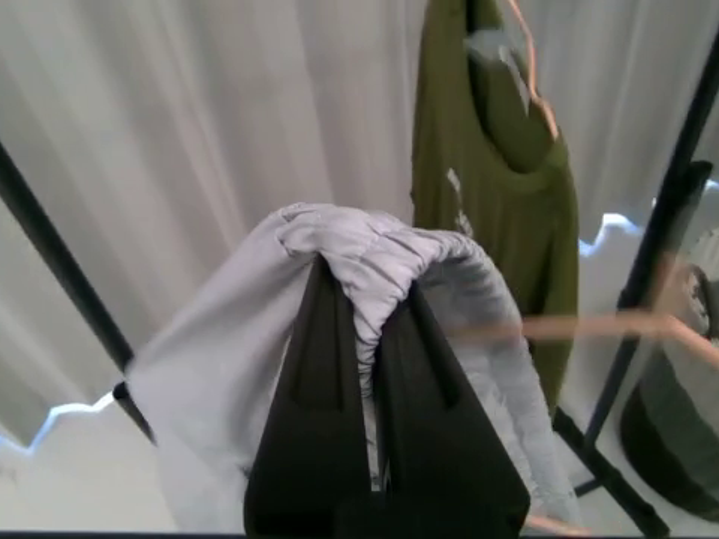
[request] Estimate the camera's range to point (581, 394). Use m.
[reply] Looks like 1.255 m.
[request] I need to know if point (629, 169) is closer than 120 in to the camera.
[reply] Yes
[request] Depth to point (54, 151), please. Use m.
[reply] 0.929 m from the camera.
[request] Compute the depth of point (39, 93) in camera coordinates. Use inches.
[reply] It's about 33.6 in away.
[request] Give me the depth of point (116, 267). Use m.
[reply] Somewhere near 1.147 m.
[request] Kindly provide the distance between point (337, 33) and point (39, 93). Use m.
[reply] Somewhere around 0.597 m.
